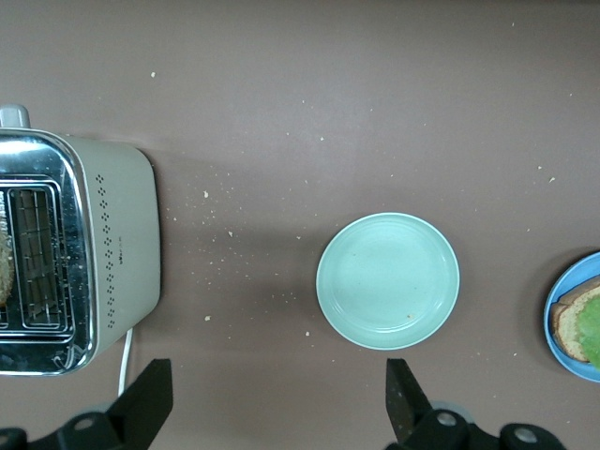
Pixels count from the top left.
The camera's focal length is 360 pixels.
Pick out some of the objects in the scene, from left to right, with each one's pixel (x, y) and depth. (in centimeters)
1. bread slice: [7, 265], 34.0 cm
2. silver toaster: [80, 253], 34.6 cm
3. blue plate: [385, 280], 51.9 cm
4. bread slice: [564, 313], 50.4 cm
5. blue plate: [587, 268], 50.7 cm

